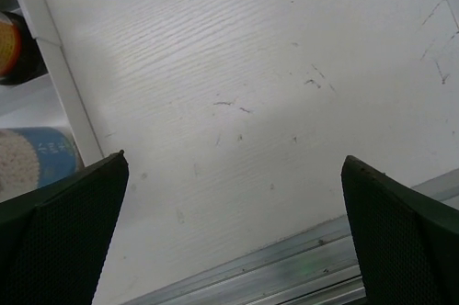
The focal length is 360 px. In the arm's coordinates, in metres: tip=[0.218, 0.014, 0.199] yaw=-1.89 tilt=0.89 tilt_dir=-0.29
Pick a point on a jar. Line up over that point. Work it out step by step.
Jar: pixel (7, 163)
Spot straight below the gripper: (250, 142)
Offset right in the image: about -0.145 m
Offset up in the image: about -0.009 m
Image right, in the arm's axes = (cos(yaw), sin(yaw)) = (cos(-1.89), sin(-1.89)) = (-0.314, -0.949)
Image up, in the arm's axes = (-sin(yaw), cos(yaw)) = (0.949, -0.314)
Move = offset right * image right + offset up * image up = -0.145 * (-0.314, -0.949) + (-0.009) * (0.949, -0.314) = (0.037, 0.140) m
Target = tip + move = (0.218, 0.014) + (0.037, 0.140) = (0.255, 0.154) m
Length of the move = sqrt(0.037^2 + 0.140^2) = 0.145 m
Already lined up (within 0.02 m)? 0.145 >= 0.02, so no
